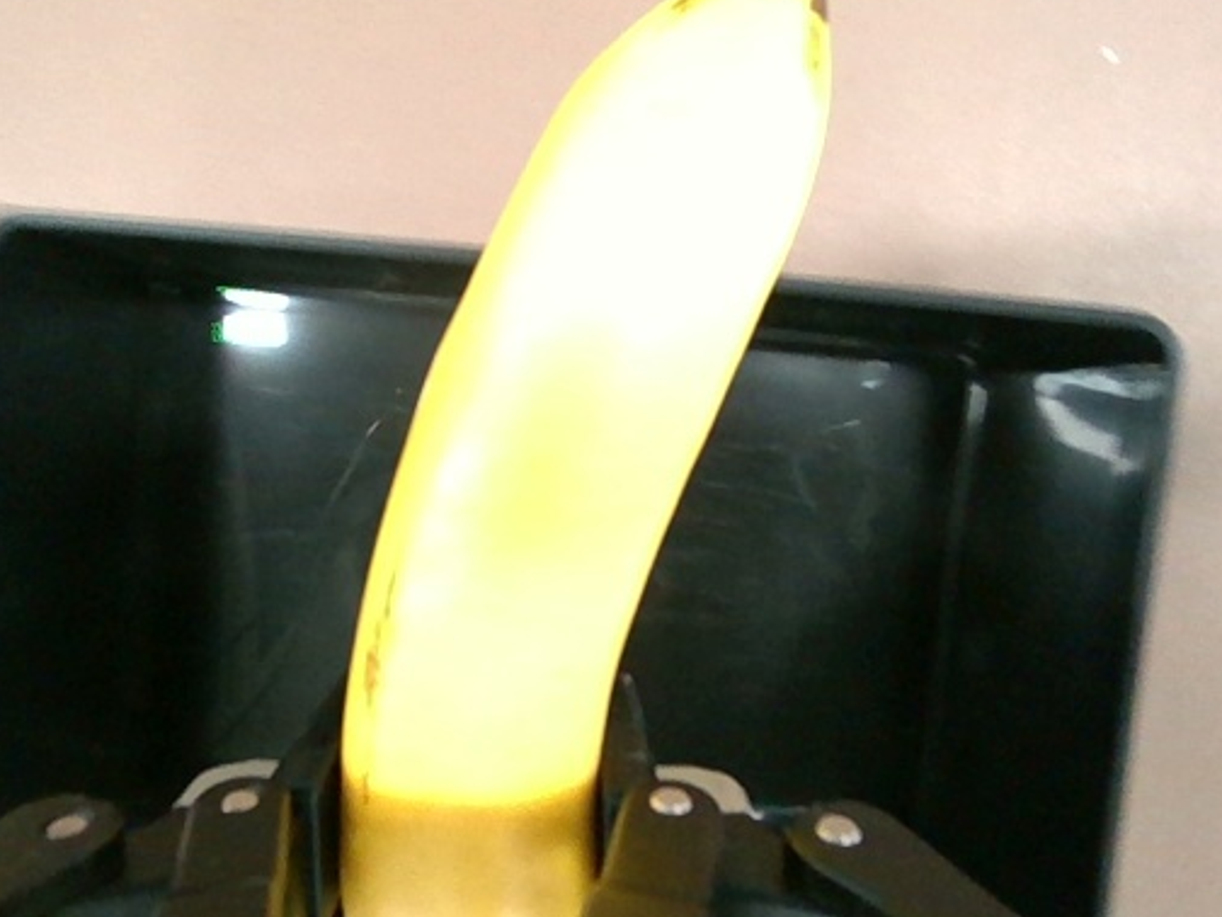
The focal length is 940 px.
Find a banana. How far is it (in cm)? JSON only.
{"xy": [624, 275], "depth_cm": 11.3}
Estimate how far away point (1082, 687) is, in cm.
28.1
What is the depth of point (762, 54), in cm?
11.5
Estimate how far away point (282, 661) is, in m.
0.351
